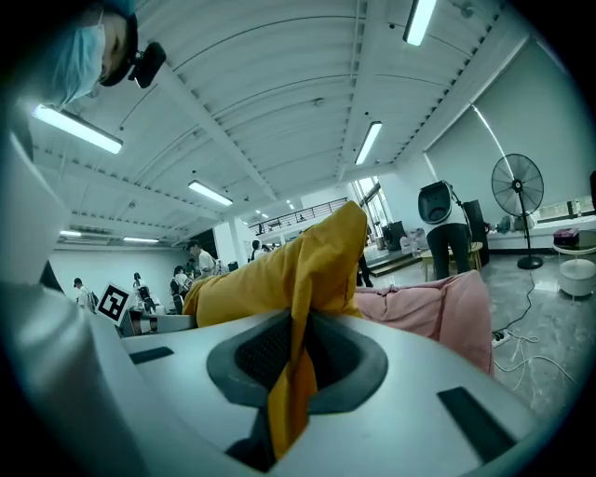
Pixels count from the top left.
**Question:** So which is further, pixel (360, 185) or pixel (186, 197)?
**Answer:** Pixel (360, 185)

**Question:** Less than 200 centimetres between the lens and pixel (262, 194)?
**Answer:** No

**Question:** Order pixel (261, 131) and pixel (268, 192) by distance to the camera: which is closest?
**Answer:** Pixel (261, 131)

